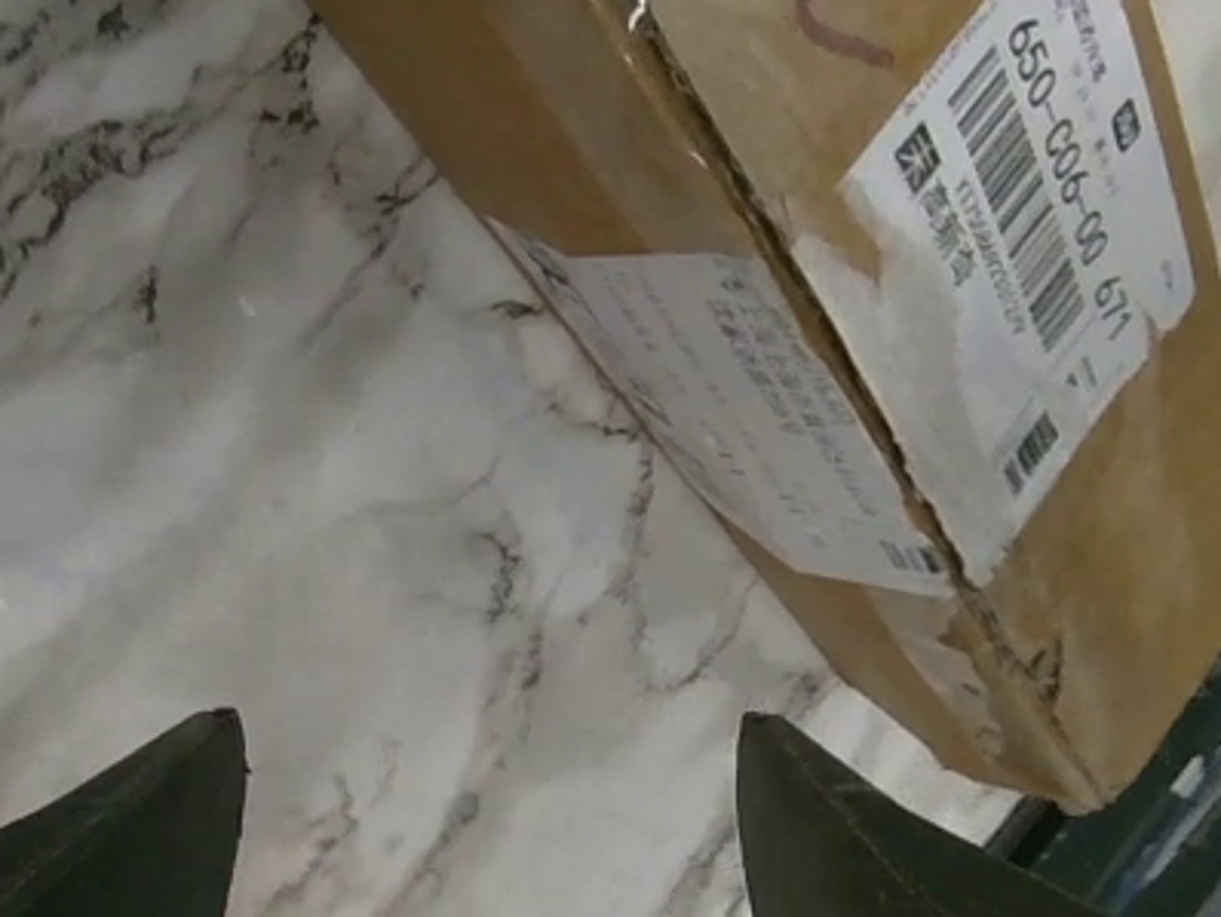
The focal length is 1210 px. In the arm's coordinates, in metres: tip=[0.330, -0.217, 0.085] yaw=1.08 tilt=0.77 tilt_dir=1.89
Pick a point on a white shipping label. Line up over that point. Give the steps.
White shipping label: pixel (688, 329)
Where the gripper would land: (278, 588)
Gap right in the picture ≈ 0.042 m
Gap up in the picture ≈ 0.045 m
Picture right, in the arm's axes = (cos(yaw), sin(yaw)) = (cos(1.08), sin(1.08)) = (0.471, 0.882)
Picture up, in the arm's axes = (-sin(yaw), cos(yaw)) = (-0.882, 0.471)
Move = gap right × picture right + gap up × picture up = 0.042 × (0.471, 0.882) + 0.045 × (-0.882, 0.471) = (-0.020, 0.058) m
Target = tip + move = (0.330, -0.217) + (-0.020, 0.058) = (0.310, -0.159) m
Length of the move = √((-0.020)² + 0.058²) = 0.061 m
Lined up to begin with (within 0.02 m)? 0.061 ≥ 0.02, so no
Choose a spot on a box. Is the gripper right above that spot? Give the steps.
Box: pixel (811, 115)
Where the gripper would land: (278, 588)
Gap right in the picture ≈ 0.039 m
Gap up in the picture ≈ 0.073 m
Picture right, in the arm's axes = (cos(yaw), sin(yaw)) = (cos(1.08), sin(1.08)) = (0.471, 0.882)
Picture up, in the arm's axes = (-sin(yaw), cos(yaw)) = (-0.882, 0.471)
Move = gap right × picture right + gap up × picture up = 0.039 × (0.471, 0.882) + 0.073 × (-0.882, 0.471) = (-0.046, 0.069) m
Target = tip + move = (0.330, -0.217) + (-0.046, 0.069) = (0.284, -0.148) m
Length of the move = √((-0.046)² + 0.069²) = 0.083 m
Lined up (within 0.02 m)? 0.083 ≥ 0.02, so no
